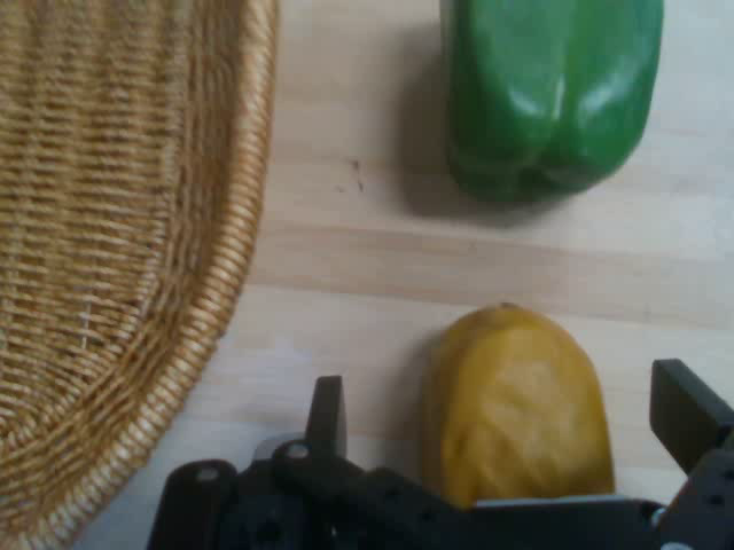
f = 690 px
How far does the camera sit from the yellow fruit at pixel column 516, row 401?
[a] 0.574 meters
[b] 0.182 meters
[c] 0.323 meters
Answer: b
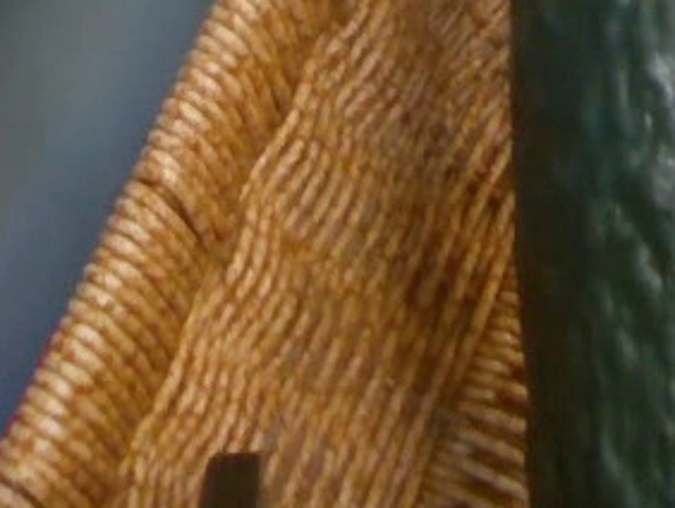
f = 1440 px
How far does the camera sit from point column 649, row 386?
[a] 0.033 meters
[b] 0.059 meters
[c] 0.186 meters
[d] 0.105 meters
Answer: c
